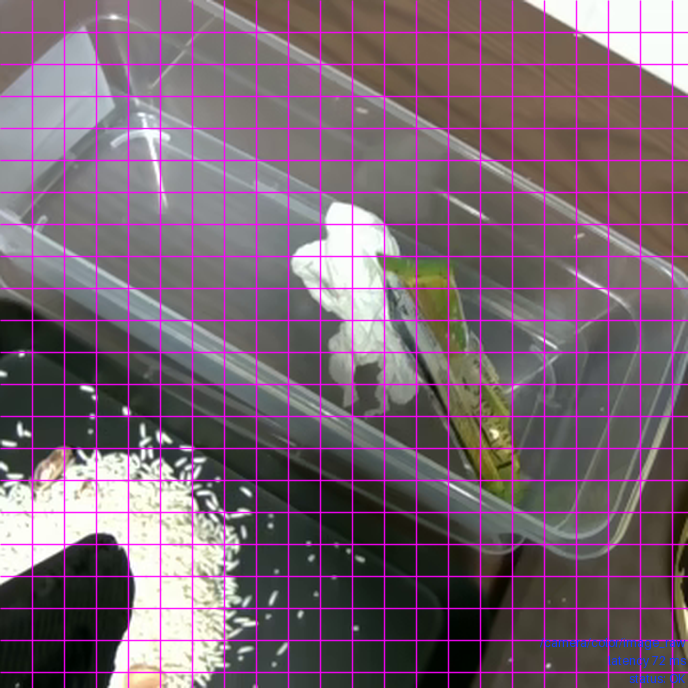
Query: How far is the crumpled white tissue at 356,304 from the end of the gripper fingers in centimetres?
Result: 21.8
